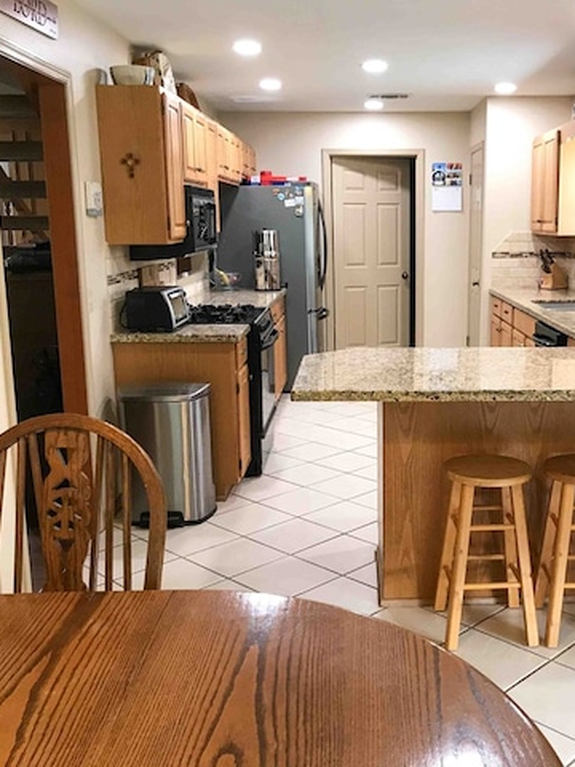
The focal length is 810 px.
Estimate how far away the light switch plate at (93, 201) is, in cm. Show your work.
Edge pixels: (93, 181), (94, 217)
True span ≈ 16.7 cm
Span in the image = √((94 - 93)² + (217 - 181)²) = 36 px
Distance = focal length · true span / span in the image = 810 · 16.7 / 36 = 375.8 cm
